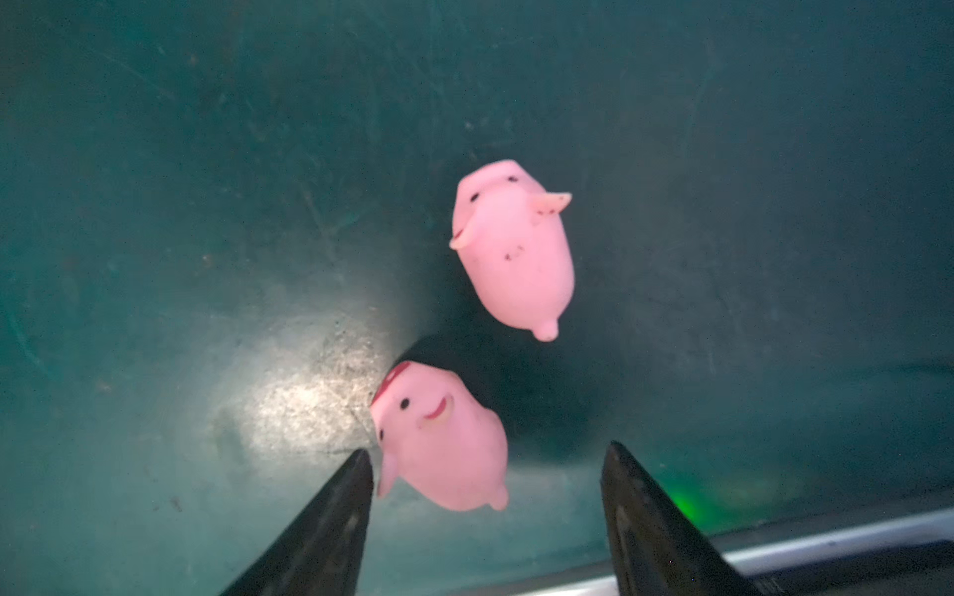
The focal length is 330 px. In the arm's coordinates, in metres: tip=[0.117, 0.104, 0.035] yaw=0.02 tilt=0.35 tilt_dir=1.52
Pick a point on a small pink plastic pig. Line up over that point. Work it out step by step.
Small pink plastic pig: at (512, 247)
Where the gripper would land: (475, 452)
Offset right in the image ≈ 0.010 m
Offset up in the image ≈ 0.058 m
Image right, in the arm's axes = (cos(yaw), sin(yaw)) = (cos(0.02), sin(0.02)) = (1.000, 0.020)
Image up, in the arm's axes = (-sin(yaw), cos(yaw)) = (-0.020, 1.000)
Move = offset right * image right + offset up * image up = 0.010 * (1.000, 0.020) + 0.058 * (-0.020, 1.000) = (0.009, 0.058) m
Goal = tip + move = (0.117, 0.104) + (0.009, 0.058) = (0.126, 0.162) m
Distance to move = sqrt(0.009^2 + 0.058^2) = 0.059 m
Lined up before the move (within 0.02 m)? 0.059 >= 0.02, so no
